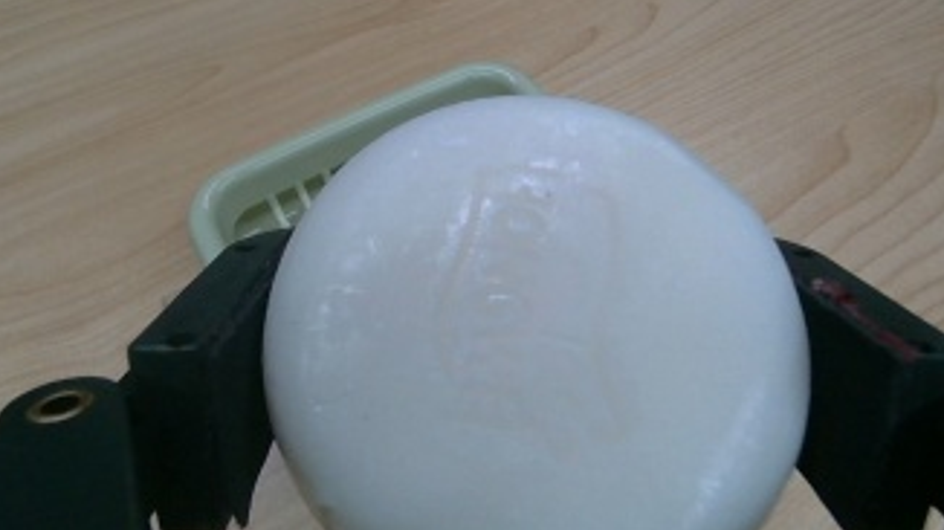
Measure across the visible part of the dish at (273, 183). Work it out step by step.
Physical size ≈ 11.6 cm
Opposite edges: (193, 232), (505, 66)
Size in the image = √((505 − 193)² + (232 − 66)²) = 353 px
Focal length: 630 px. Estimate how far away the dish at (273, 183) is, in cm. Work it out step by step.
Depth = focal length × physical size ÷ size in the image = 630 × 11.6 ÷ 353 = 20.7 cm
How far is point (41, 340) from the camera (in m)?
0.20
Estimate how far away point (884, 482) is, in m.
0.07
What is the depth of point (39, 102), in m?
0.26
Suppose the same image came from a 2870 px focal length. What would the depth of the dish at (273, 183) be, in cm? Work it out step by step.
Depth = focal length × physical size ÷ size in the image = 2870 × 11.6 ÷ 353 = 94.3 cm
